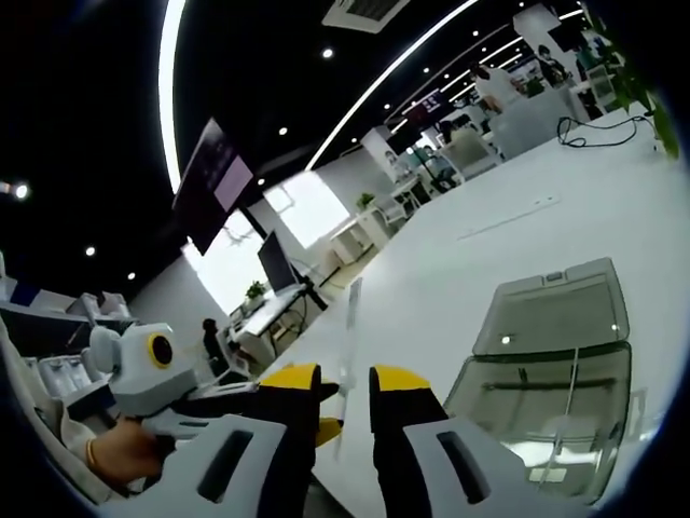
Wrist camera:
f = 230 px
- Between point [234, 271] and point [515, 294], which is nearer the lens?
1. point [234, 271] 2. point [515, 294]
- 2.
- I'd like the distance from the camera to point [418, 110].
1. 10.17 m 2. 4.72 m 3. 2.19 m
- 3.
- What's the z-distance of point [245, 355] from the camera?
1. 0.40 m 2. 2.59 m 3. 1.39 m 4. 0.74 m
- 2.
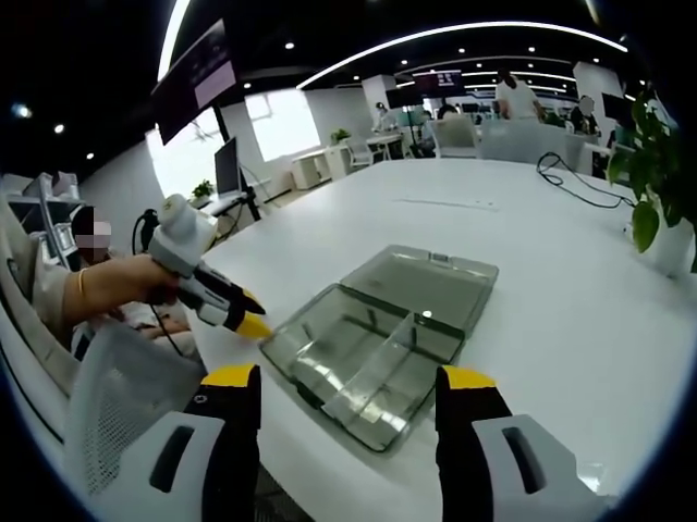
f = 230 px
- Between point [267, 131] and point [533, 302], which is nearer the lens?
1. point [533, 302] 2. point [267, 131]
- 1.
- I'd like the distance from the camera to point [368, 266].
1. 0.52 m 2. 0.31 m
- 2.
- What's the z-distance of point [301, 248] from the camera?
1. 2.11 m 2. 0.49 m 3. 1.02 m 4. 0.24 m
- 2.
